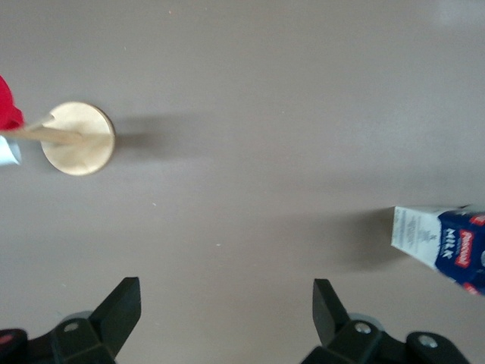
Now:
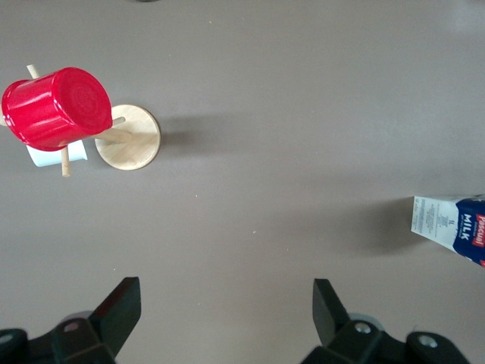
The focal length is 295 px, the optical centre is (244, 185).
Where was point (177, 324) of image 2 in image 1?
[134, 346]
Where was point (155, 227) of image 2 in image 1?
[109, 238]
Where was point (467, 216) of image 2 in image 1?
[450, 231]
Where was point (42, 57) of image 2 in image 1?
out of view
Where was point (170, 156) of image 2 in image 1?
[126, 160]
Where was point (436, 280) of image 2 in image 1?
[419, 299]
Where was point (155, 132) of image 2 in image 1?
[108, 133]
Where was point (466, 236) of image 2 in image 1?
[449, 254]
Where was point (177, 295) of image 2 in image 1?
hidden
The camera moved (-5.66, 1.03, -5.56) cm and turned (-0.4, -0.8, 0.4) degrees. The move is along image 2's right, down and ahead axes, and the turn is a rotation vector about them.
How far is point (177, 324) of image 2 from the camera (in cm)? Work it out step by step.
Match in image 1: (134, 346)
Lens distortion: small
Corrected for the turn = (134, 346) rotated by (0.4, 0.8, -0.4) degrees = (140, 343)
Parallax in x = 140 − 177 = -37 px
Pixels from centre = 140 − 244 = -104 px
Depth = (focal length × move right − pixels from centre × move ahead) ÷ parallax = (295 × (-5.66) − (-104) × (-5.56)) ÷ (-37) = (-1669.7 − 578.24) ÷ (-37) = -2247.94 ÷ (-37) = 60.8 cm
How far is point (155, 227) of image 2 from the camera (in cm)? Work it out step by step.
Match in image 1: (109, 238)
Lens distortion: small
Corrected for the turn = (109, 238) rotated by (0.4, 0.8, -0.4) degrees = (114, 236)
Parallax in x = 114 − 155 = -41 px
Pixels from centre = 114 − 244 = -130 px
Depth = (focal length × move right − pixels from centre × move ahead) ÷ parallax = (295 × (-5.66) − (-130) × (-5.56)) ÷ (-41) = (-1669.7 − 722.8) ÷ (-41) = -2392.5 ÷ (-41) = 58.4 cm
